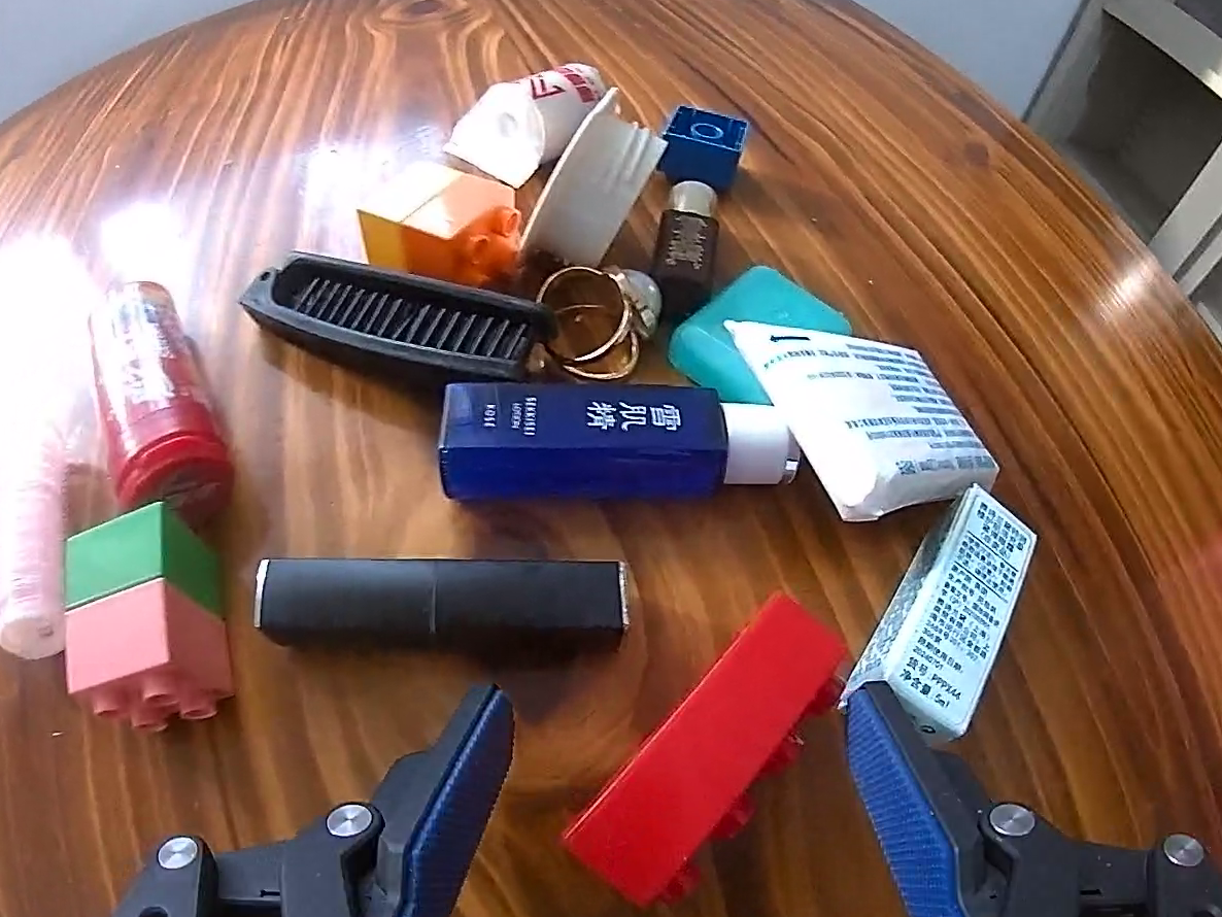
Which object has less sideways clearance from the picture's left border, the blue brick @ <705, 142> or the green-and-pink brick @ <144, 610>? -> The green-and-pink brick.
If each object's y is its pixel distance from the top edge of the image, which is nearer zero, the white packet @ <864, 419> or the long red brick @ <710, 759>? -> The white packet.
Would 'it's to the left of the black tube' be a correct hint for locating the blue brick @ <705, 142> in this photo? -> No.
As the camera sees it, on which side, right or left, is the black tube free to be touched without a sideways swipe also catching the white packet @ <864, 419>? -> Left.
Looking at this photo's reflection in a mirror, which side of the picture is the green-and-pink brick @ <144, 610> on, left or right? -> Right.
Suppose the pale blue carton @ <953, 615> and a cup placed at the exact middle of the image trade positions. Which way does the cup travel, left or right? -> Right.
